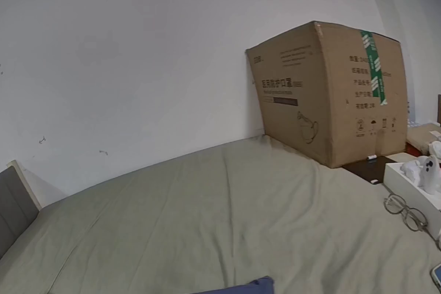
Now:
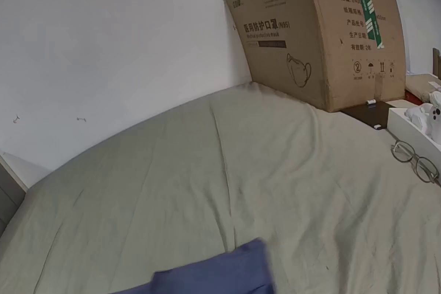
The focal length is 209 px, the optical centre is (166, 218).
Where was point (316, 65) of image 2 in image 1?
[323, 123]
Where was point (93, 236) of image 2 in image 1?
[106, 262]
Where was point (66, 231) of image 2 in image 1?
[79, 254]
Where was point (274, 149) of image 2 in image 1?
[276, 202]
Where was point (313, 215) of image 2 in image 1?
[305, 261]
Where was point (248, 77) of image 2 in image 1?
[261, 130]
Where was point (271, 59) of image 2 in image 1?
[283, 115]
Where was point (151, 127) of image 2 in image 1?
[168, 170]
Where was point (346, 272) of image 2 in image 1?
out of view
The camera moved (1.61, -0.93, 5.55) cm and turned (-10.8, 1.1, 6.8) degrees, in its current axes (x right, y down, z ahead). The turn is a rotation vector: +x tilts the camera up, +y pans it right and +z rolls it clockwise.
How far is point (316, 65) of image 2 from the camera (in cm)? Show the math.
Match in image 1: (323, 123)
Lens distortion: too large to triangulate
Depth by eye ~ 40.7 cm
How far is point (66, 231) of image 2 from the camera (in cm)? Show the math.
Match in image 1: (79, 254)
Lens distortion: too large to triangulate
Depth by eye ~ 55.6 cm
